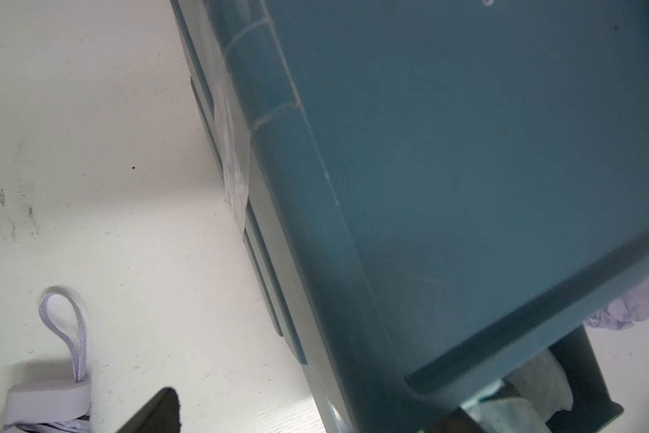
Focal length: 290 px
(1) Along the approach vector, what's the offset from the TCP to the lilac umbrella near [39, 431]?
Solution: approximately 2.8in
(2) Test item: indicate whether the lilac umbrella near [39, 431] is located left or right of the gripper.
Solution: left
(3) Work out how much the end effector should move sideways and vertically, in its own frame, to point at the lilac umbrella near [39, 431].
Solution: left: 7.9in, then down: 5.2in
